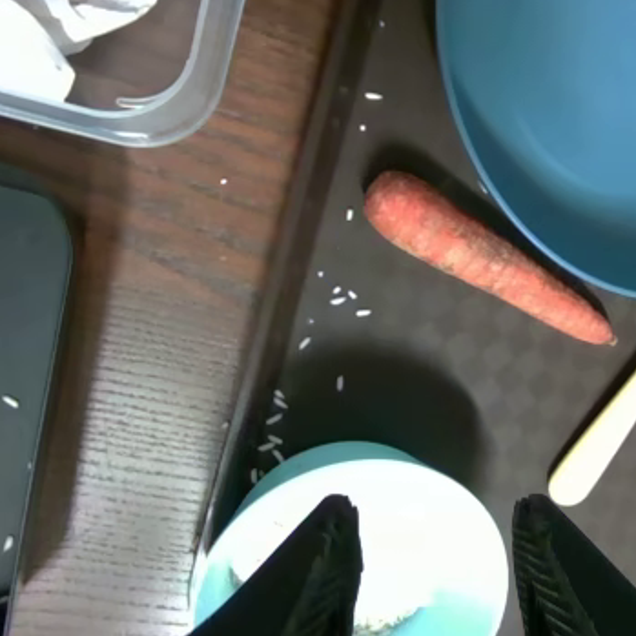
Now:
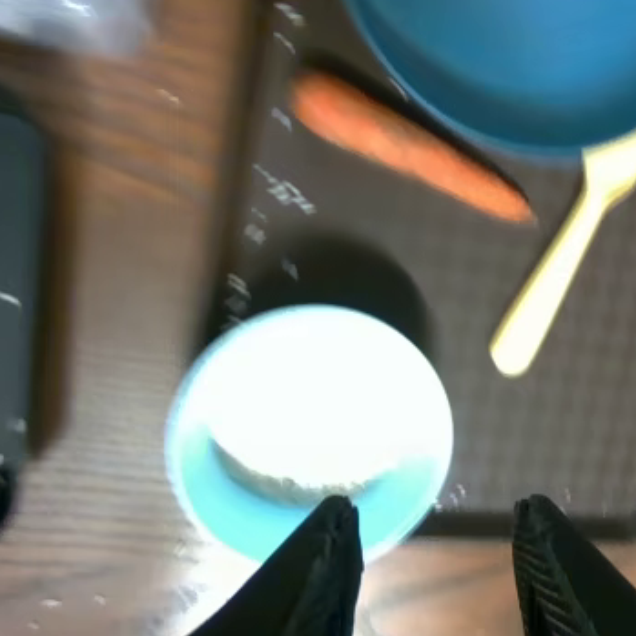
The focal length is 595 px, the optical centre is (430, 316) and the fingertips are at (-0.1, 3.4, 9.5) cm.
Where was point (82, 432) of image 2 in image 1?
[81, 552]
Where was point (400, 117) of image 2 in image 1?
[483, 228]
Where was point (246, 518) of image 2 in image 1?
out of view
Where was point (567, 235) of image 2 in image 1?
out of view
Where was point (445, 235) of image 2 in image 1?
[515, 353]
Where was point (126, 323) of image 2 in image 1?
[145, 430]
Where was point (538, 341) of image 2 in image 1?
[600, 472]
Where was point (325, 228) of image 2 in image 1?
[381, 340]
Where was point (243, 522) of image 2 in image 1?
out of view
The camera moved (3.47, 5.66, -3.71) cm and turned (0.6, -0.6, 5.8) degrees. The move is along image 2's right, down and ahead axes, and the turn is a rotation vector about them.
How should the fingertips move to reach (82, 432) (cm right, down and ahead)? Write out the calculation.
Match in image 1: (81, 552)
Lens distortion: small
Corrected for the turn = (81, 552) rotated by (-0.6, 0.6, -5.8) degrees = (114, 592)
Disparity in y = 592 - 432 = 160 px
Pixels from centre = 592 - 316 = 276 px
Depth = (focal length * move down - pixels from centre * move ahead) / disparity = (595 * 5.66 - 276 * (-3.71)) / 160 = (3367.7 - (-1023.96)) / 160 = 4391.66 / 160 = 27.4 cm
Right of the camera: about -16.2 cm
Down from the camera: about 5.4 cm
Offset = (right, down, depth) - fingertips = (-16.2, 5.4, 27.4) - (-0.1, 3.4, 9.5) = (-16.1, 2.0, 17.9) cm
Is that point where the fingertips would close? no
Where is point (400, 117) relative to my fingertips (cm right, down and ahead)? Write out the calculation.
Match in image 1: (483, 228)
Lens distortion: small
Corrected for the turn = (483, 228) rotated by (-0.6, 0.6, -5.8) degrees = (480, 229)
Disparity in y = 229 - 117 = 112 px
Pixels from centre = 229 - 316 = -87 px
Depth = (focal length * move down - pixels from centre * move ahead) / disparity = (595 * 5.66 - (-87) * (-3.71)) / 112 = (3367.7 - 322.77) / 112 = 3044.93 / 112 = 27.2 cm
Right of the camera = (x - centre x) * depth / focal length = (400 - 430) * 27.2 / 595 = -1.4 cm
Down from the camera = (y - centre y) * depth / focal length = (117 - 316) * 27.2 / 595 = -9.1 cm
Offset = (right, down, depth) - fingertips = (-1.4, -9.1, 27.2) - (-0.1, 3.4, 9.5) = (-1.3, -12.5, 17.7) cm
Is that point where the fingertips would close? no
